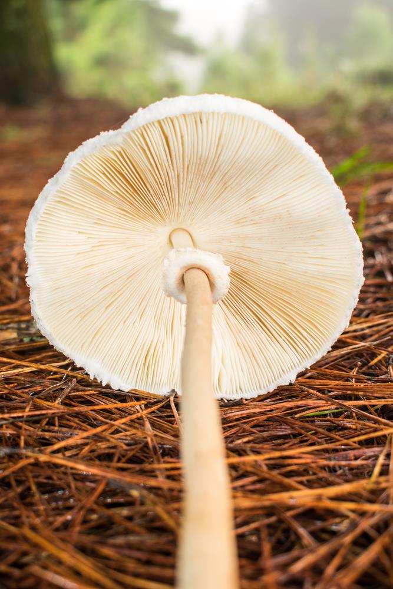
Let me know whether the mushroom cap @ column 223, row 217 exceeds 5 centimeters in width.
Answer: yes
